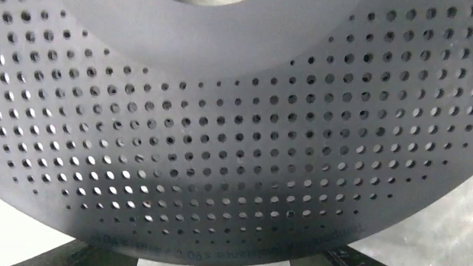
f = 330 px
### In this image, how far are the gripper's fingertips from the grey spool at [253, 168]?
About 6.6 centimetres

